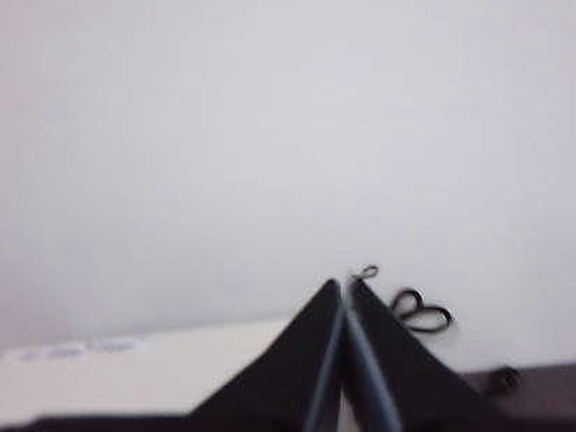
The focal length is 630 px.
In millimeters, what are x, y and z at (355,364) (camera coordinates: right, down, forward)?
(11, 24, 105)

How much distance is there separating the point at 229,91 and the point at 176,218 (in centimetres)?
18.8

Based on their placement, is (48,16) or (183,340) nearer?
(183,340)

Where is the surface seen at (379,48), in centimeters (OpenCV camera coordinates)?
(10.8, -20.0, 73.1)

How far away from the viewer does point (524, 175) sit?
0.767 meters

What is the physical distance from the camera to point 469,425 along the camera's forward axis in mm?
58

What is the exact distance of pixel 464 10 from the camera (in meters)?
0.702

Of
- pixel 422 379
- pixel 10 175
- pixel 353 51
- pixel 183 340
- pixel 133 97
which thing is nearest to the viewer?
pixel 422 379

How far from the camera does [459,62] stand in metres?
0.724

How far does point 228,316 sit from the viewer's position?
0.896 meters

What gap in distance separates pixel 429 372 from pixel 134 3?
0.741 meters

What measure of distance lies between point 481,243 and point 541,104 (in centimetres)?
19.6

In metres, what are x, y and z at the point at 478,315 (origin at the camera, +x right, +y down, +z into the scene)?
(0.260, 0.136, 0.850)

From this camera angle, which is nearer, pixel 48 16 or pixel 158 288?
pixel 48 16

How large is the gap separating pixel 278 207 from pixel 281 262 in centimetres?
7.8

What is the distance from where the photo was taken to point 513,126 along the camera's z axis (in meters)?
0.745

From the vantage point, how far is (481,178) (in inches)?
30.54

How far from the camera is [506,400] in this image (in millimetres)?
809

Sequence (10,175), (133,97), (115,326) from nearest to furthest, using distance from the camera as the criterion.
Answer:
(133,97) < (10,175) < (115,326)

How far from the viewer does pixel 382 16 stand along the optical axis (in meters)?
0.717

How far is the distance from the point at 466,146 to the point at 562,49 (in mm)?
158

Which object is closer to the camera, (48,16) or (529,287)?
(48,16)

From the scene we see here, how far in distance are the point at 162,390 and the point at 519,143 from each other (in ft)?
1.613
